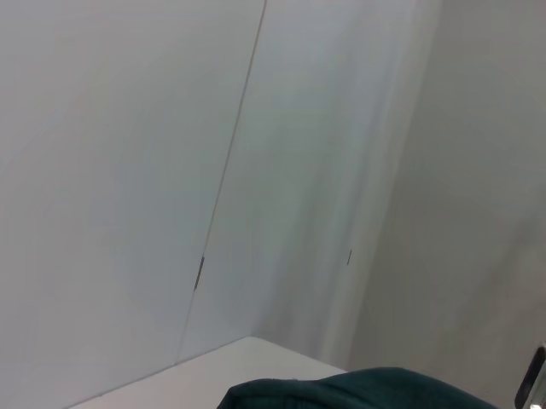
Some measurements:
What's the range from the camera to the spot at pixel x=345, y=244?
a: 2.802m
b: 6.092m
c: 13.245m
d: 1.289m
d
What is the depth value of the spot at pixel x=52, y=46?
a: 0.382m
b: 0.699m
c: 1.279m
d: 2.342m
a
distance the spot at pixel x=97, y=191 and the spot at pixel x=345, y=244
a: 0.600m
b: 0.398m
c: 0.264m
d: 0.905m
d
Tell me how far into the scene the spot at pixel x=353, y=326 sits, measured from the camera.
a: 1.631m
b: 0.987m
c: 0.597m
a
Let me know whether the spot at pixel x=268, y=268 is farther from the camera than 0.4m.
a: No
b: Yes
b
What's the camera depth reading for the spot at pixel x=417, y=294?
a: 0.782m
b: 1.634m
b
